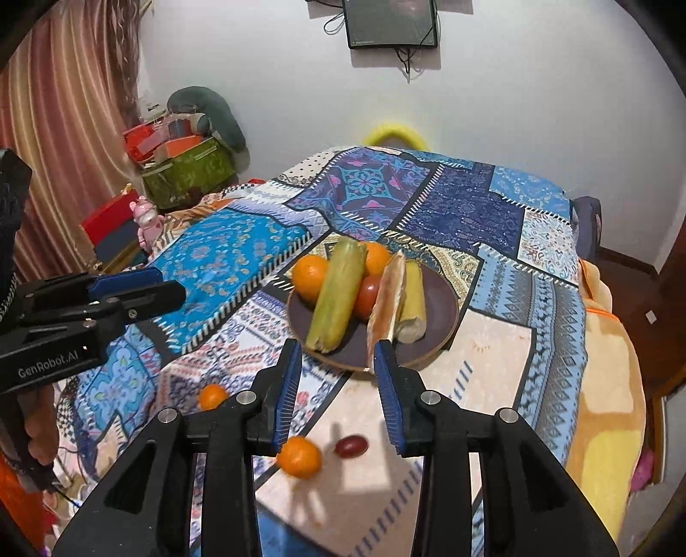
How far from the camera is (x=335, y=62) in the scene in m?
0.945

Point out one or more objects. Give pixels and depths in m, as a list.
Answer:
- dark red grape-like fruit (352, 446): 0.188 m
- red tomato-like fruit (368, 295): 0.268 m
- dark brown plate (440, 309): 0.278 m

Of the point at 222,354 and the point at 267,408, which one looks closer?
the point at 267,408

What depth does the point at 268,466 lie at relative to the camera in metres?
0.187

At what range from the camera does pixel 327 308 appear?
0.803 ft

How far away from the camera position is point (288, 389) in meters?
0.084

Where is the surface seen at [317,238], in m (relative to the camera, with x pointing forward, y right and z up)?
(0.408, -0.028, 0.071)

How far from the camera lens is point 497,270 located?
342 millimetres

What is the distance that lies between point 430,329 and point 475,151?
119.6cm

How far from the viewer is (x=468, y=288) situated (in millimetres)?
322

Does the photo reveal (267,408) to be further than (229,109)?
No

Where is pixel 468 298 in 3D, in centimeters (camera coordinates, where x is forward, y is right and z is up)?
(31.0, 17.1, -1.9)

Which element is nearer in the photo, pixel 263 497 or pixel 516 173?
pixel 263 497

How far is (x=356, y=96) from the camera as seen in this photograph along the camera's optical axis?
105.1 centimetres

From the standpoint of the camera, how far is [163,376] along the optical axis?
0.756ft

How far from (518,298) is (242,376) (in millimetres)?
351

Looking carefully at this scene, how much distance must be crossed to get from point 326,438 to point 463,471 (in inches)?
7.37

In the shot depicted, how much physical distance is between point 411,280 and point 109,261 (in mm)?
1039
